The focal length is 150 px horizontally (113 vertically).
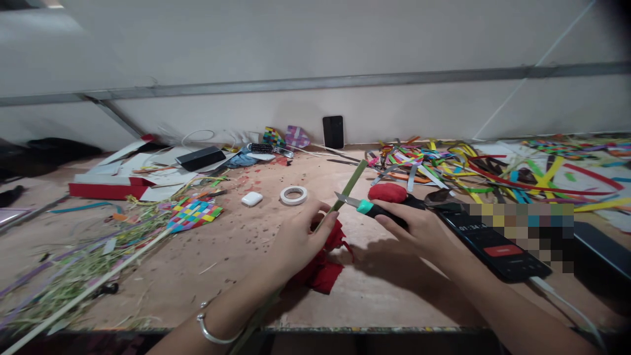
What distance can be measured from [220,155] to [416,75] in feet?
2.302

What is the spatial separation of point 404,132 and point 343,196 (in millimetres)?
565

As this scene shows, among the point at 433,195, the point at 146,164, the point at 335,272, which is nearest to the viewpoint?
the point at 335,272

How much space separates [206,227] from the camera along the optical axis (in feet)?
1.132

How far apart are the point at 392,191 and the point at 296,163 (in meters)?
0.328

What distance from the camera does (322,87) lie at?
1.536 ft

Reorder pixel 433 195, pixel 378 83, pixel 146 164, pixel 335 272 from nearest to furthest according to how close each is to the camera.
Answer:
pixel 335 272 < pixel 433 195 < pixel 378 83 < pixel 146 164

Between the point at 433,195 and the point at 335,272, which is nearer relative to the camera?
the point at 335,272

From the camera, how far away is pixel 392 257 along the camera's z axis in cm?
27.1

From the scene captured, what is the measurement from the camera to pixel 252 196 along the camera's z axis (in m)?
0.396

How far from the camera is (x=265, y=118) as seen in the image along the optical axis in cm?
57.5

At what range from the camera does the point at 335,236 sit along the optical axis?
0.959 feet

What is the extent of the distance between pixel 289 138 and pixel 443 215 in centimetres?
55.7

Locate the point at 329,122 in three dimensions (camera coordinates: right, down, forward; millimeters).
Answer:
(40, -254, 543)

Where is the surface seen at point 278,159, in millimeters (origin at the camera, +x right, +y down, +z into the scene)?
(-144, -82, 569)

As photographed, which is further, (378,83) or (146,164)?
(146,164)

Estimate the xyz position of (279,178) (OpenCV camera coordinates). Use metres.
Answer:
(-0.121, 0.006, 0.480)

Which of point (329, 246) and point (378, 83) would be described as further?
point (378, 83)

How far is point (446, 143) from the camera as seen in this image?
0.607m

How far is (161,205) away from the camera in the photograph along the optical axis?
39.7 cm

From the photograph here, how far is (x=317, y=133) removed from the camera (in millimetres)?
598

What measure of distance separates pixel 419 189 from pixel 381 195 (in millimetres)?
132

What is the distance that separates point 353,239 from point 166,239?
0.389 meters
